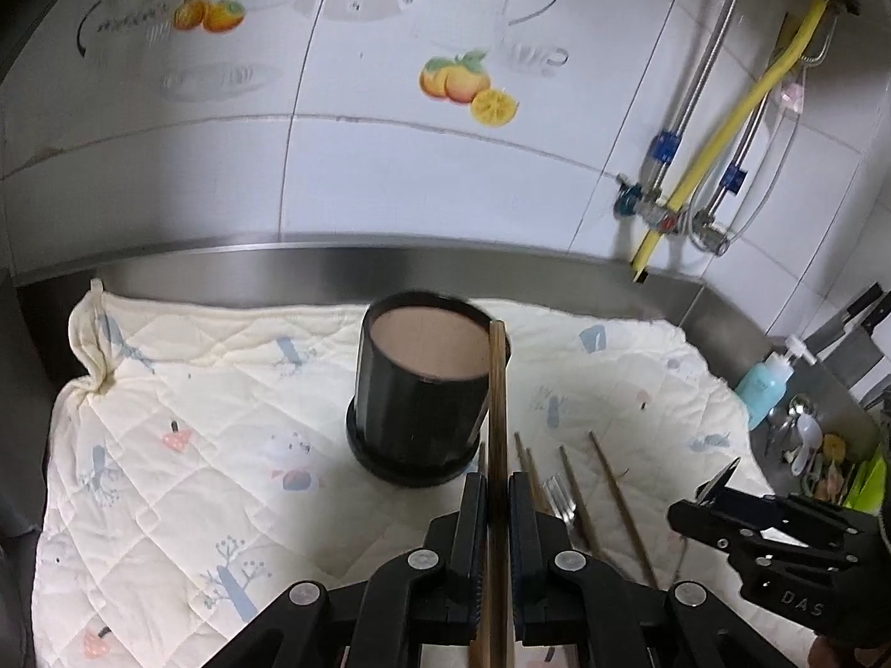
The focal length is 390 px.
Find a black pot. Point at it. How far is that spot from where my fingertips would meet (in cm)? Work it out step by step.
Where the fingertips would meet: pixel (500, 483), depth ≈ 13.1 cm
Black pot: pixel (417, 408), depth ≈ 23.9 cm
Forward = object depth − fingertip depth = 23.9 − 13.1 = 10.8 cm
Right of the fingertips ≈ -5.2 cm
Down from the fingertips ≈ -1.8 cm
Total distance = √(forward² + right² + down²) = √(10.8² + (-5.2)² + (-1.8)²) = 12.1 cm
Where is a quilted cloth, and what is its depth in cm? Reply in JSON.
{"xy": [206, 479], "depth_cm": 22.2}
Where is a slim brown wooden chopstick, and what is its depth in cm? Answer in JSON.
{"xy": [611, 479], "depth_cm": 35.3}
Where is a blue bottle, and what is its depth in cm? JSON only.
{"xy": [762, 388], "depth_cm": 48.2}
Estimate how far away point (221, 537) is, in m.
0.20
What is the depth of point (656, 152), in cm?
37.3
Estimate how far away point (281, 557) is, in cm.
21.0
